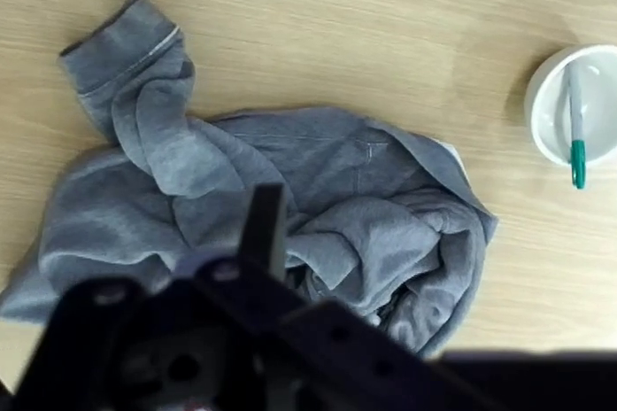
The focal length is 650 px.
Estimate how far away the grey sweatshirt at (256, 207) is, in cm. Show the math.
Real span ≈ 41.0 cm
Edge pixels: (78, 159), (481, 269)
Span in pixels = √((481 − 78)² + (269 − 159)²) = 418 px
Distance from the camera = focal length × real span ÷ span in pixels = 650 × 41.0 ÷ 418 = 63.8 cm
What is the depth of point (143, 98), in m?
0.563
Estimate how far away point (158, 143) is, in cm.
55.9
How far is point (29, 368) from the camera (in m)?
0.091
